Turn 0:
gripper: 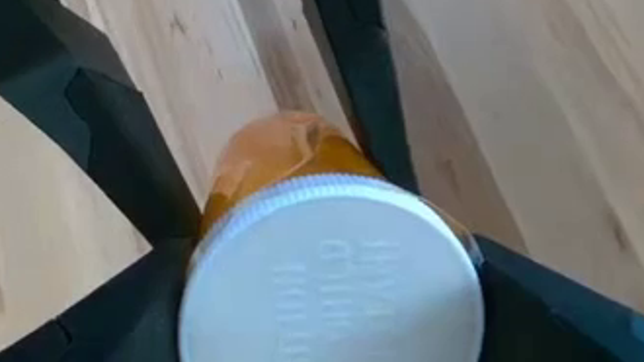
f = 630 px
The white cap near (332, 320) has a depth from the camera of four inches.
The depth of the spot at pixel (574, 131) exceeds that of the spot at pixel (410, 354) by nine inches.
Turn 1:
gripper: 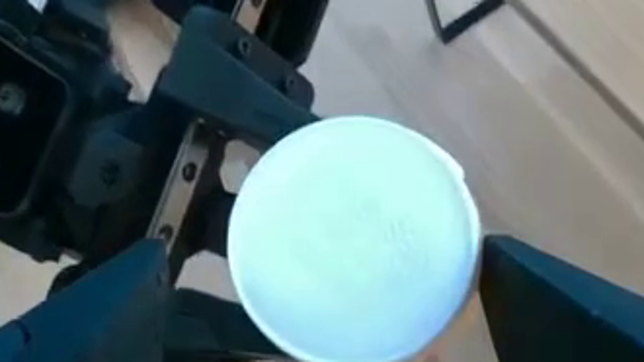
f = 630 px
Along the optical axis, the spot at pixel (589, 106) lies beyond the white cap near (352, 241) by eleven inches.
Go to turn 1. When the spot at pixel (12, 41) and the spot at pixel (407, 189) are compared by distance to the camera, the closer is the spot at pixel (407, 189).
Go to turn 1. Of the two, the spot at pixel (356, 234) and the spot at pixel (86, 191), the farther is the spot at pixel (86, 191).
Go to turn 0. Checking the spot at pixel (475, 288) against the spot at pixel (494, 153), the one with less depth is the spot at pixel (475, 288).
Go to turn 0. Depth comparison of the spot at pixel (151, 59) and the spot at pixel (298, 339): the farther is the spot at pixel (151, 59).
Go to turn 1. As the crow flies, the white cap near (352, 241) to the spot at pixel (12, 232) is four inches.
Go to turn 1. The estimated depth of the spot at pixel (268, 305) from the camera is four inches.
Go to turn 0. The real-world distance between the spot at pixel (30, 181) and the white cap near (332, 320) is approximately twelve inches.
